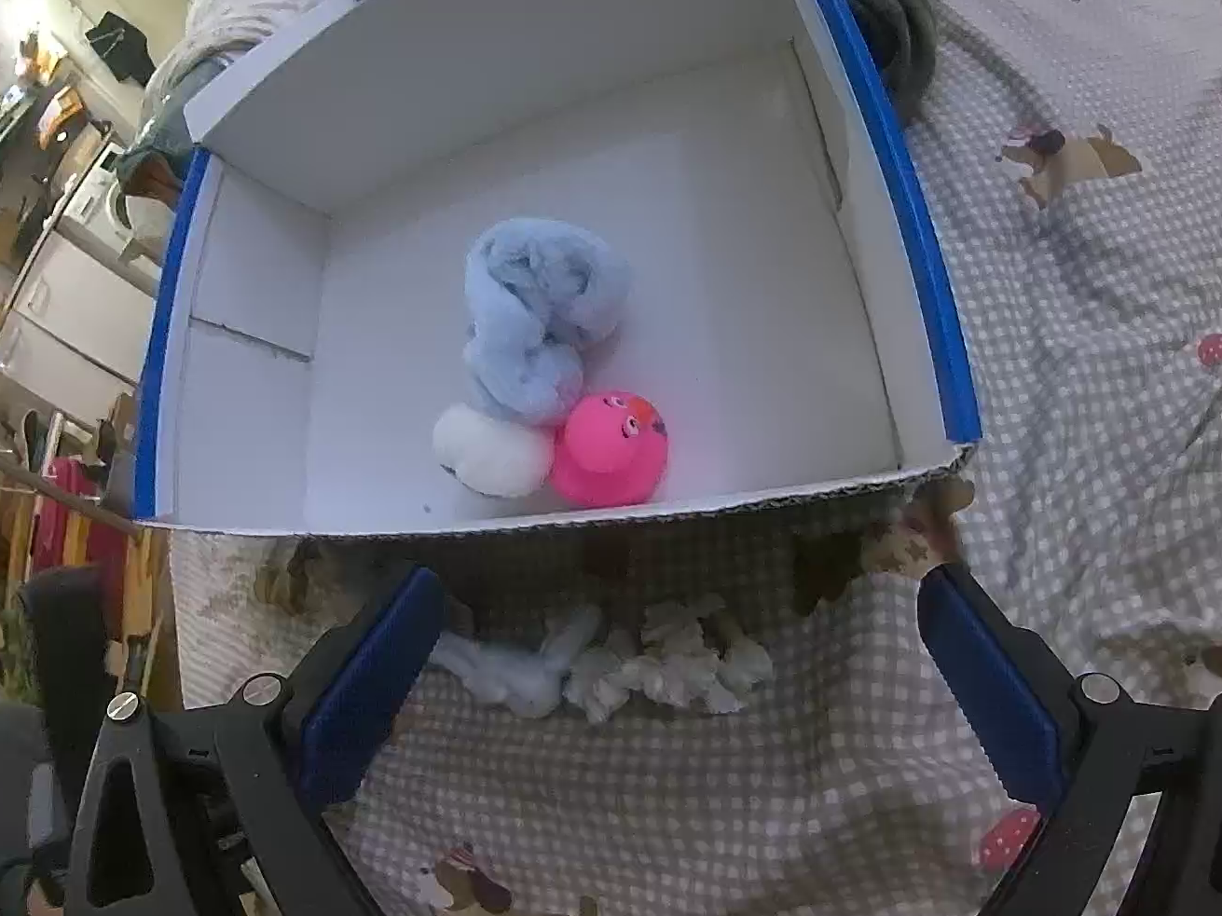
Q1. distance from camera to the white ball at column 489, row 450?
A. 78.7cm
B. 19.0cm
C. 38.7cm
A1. B. 19.0cm

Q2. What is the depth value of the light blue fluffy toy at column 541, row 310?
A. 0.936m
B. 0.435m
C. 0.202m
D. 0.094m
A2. C. 0.202m

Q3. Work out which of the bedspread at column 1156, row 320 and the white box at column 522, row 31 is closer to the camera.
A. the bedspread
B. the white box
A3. A. the bedspread

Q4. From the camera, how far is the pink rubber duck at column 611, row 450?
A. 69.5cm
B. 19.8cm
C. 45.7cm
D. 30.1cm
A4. B. 19.8cm

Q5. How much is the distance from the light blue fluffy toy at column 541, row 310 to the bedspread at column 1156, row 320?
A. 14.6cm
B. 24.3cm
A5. B. 24.3cm

